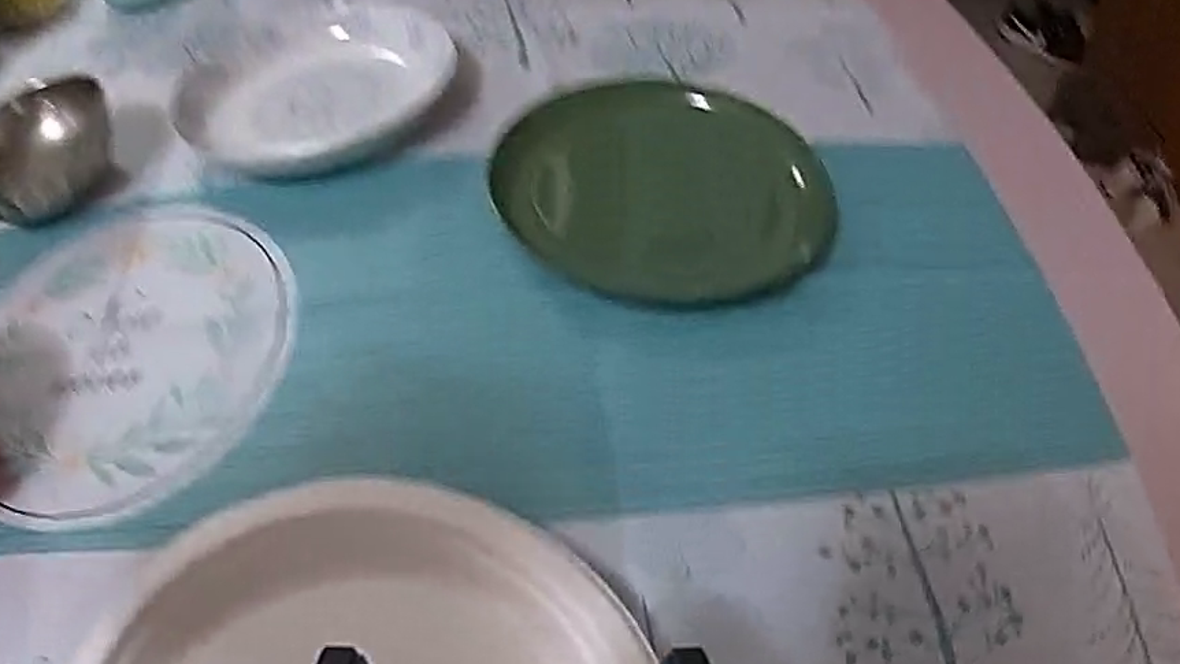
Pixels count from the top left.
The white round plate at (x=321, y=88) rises 2.5 centimetres from the table.
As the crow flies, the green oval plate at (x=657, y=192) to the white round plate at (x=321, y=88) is 23.4 centimetres.
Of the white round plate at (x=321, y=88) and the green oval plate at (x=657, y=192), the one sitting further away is the white round plate.
